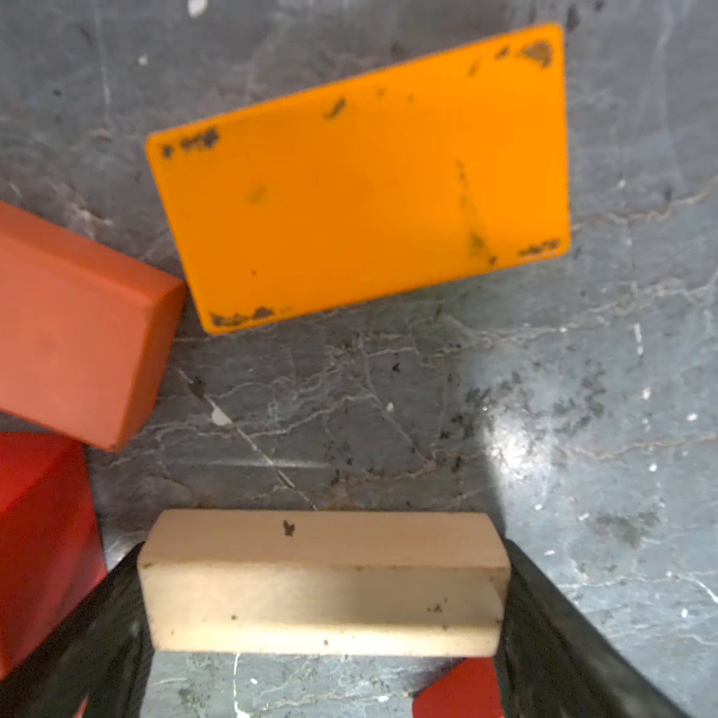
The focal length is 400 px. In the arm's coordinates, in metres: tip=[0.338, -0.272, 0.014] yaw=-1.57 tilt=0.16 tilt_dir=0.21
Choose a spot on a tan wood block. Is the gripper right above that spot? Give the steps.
Tan wood block: at (256, 581)
Where the gripper would land: (322, 571)
Gap right in the image ≈ -0.013 m
Gap up in the image ≈ 0.009 m, after correcting for the viewing angle (in raw pixels, the point is below the landing spot)
Image right, in the arm's axes = (cos(yaw), sin(yaw)) = (cos(-1.57), sin(-1.57)) = (0.001, -1.000)
Image up, in the arm's axes = (-sin(yaw), cos(yaw)) = (1.000, 0.001)
Move = gap right × image right + gap up × image up = -0.013 × (0.001, -1.000) + 0.009 × (1.000, 0.001) = (0.009, 0.013) m
New position = tip + move = (0.338, -0.272) + (0.009, 0.013) = (0.347, -0.259) m
Distance to move = √(0.009² + 0.013²) = 0.016 m
Lined up (within 0.02 m)? 0.016 < 0.02, so yes
